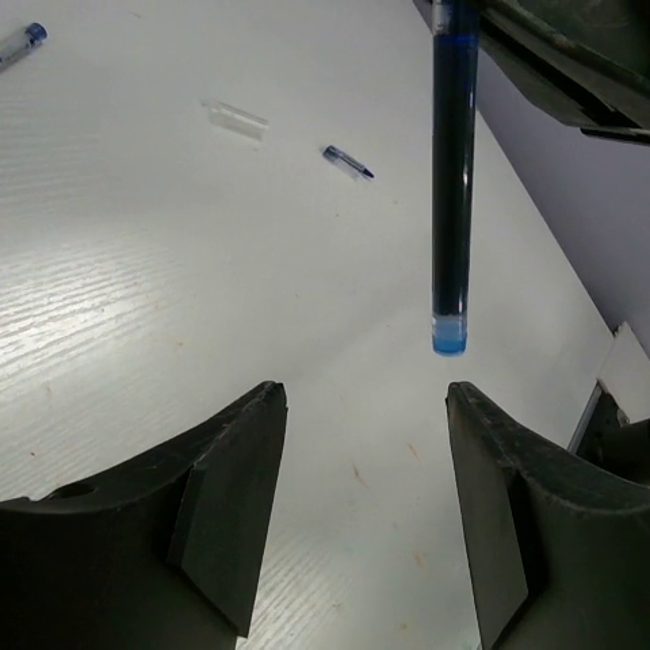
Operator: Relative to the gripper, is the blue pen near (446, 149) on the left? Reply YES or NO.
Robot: NO
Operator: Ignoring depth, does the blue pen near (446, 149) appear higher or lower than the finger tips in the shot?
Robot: Higher.
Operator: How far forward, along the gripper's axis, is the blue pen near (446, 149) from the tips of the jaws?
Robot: 1.0in.
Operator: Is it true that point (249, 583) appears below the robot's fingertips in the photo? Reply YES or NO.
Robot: YES.
